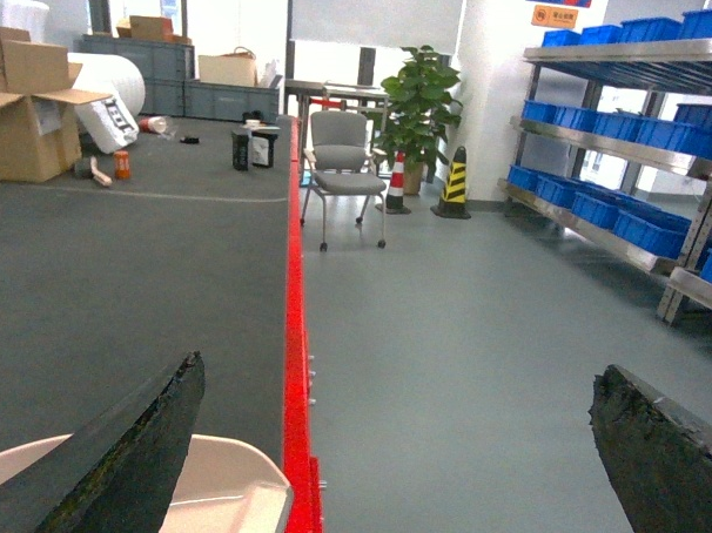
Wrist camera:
### What is the depth gap between the gripper fingertips and the tray at x=232, y=486, along the approach direction only (inches)?
~3.8 inches

### In the wrist-mounted camera's frame, is an up or a down shift needed to point at the tray at x=232, y=486?
down

### Which way is the tray at x=232, y=486 from the fingertips, left or right, and how far (inches)?
3.0 inches left

